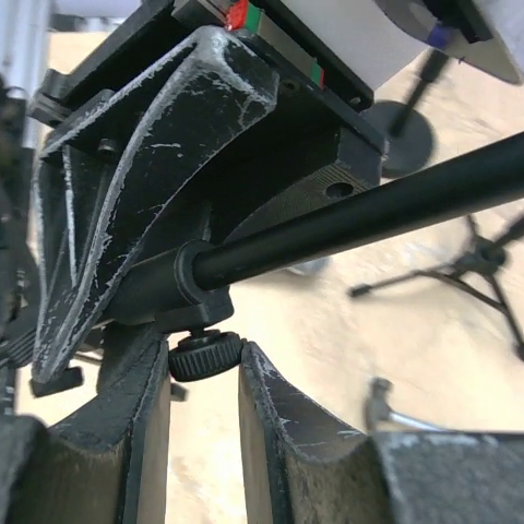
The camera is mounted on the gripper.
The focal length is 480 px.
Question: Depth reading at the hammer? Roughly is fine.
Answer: 18 inches

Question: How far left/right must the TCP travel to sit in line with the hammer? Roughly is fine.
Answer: right by 6 inches

